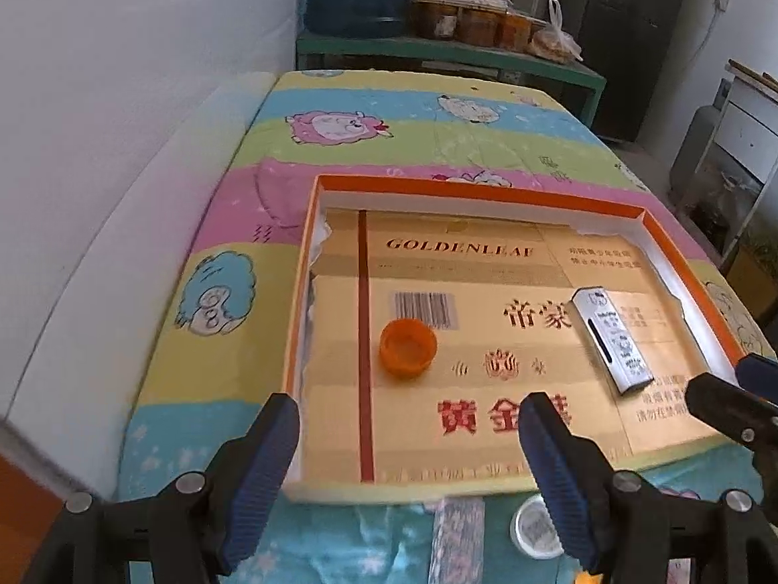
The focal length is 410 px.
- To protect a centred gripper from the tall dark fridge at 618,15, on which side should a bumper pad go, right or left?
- right
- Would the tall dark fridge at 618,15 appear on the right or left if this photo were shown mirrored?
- left
